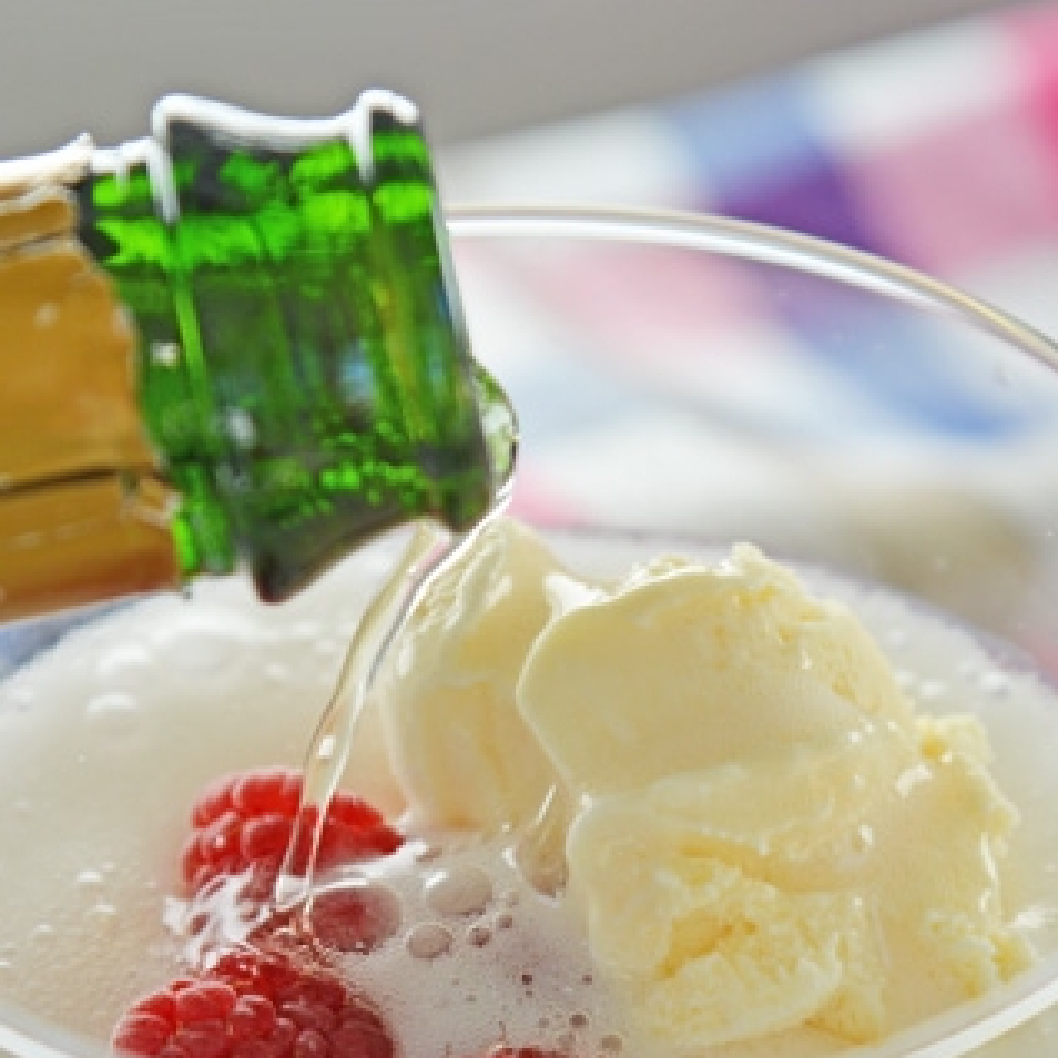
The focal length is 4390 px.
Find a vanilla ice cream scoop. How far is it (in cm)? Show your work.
Position in the image: (730, 796)
Opposite edges: (430, 603), (1003, 976)
Size in pixels = √((1003 - 430)² + (976 - 603)²) = 684 px
Actual size ≈ 4.9 cm
Depth = focal length × actual size / size in pixels = 4390 × 4.9 / 684 = 31.4 cm
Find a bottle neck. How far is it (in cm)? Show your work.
Position in the image: (294, 334)
Opposite edges: (221, 108), (360, 540)
Size in pixels = √((360 - 221)² + (540 - 108)²) = 454 px
Actual size ≈ 3.0 cm
Depth = focal length × actual size / size in pixels = 4390 × 3.0 / 454 = 29.0 cm
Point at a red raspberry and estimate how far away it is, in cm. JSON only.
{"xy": [247, 1046], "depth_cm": 30.0}
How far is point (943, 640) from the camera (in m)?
0.366
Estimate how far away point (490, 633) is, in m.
0.330
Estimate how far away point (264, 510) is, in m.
0.294
